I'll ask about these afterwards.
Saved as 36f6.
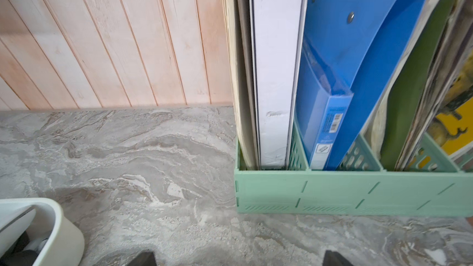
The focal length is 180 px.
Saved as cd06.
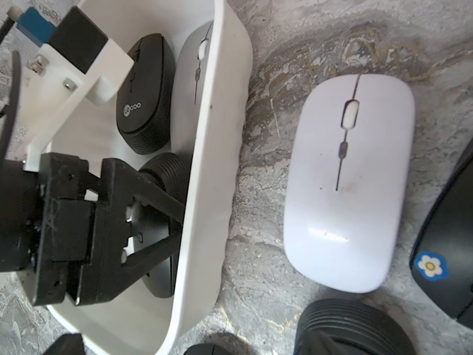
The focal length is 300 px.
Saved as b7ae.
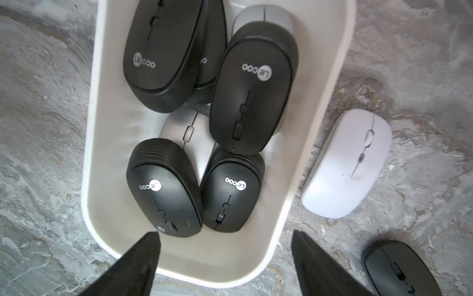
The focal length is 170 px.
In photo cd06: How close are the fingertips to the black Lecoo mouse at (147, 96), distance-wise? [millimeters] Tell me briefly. Close to 187 mm.
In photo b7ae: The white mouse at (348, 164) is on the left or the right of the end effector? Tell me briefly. Right for the white mouse at (348, 164).
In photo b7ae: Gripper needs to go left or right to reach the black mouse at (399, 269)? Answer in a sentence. I'd say right.
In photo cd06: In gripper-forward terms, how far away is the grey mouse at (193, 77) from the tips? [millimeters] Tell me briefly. 165 mm ahead.
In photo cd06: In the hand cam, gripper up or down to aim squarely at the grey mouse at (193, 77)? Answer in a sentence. Go up.
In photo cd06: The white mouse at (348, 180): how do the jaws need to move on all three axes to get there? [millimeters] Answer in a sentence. Move 78 mm to the right, 16 mm up and 77 mm forward.
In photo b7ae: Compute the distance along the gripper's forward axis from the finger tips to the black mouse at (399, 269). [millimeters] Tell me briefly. Roughly 45 mm.
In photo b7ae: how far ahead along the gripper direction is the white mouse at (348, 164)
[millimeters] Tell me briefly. 73 mm more.
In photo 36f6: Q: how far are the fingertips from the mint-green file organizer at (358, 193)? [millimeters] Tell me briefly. About 195 mm from the mint-green file organizer at (358, 193).
